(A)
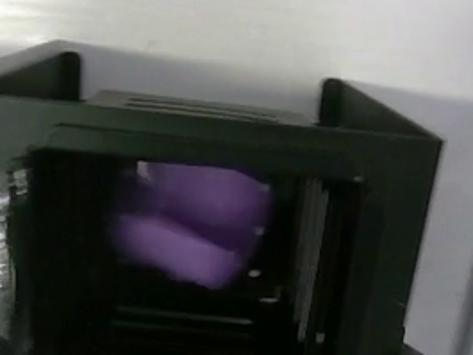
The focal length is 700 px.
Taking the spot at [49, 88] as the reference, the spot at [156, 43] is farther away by 1.9 inches.
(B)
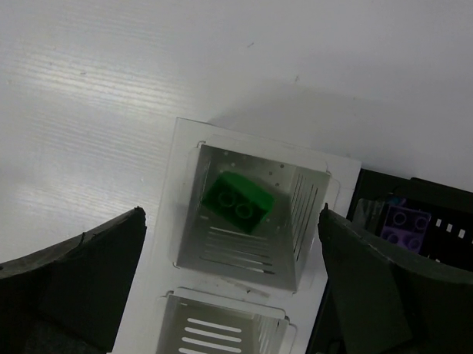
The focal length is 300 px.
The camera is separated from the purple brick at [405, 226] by 8.4 inches.
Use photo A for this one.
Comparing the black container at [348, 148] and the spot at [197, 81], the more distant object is the spot at [197, 81].
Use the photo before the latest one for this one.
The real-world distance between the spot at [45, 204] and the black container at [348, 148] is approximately 2.9 inches.
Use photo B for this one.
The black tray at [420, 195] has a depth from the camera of 6.6 inches.
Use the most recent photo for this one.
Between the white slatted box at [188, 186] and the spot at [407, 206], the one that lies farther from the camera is the spot at [407, 206].
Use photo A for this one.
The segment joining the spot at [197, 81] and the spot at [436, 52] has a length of 3.7 inches.
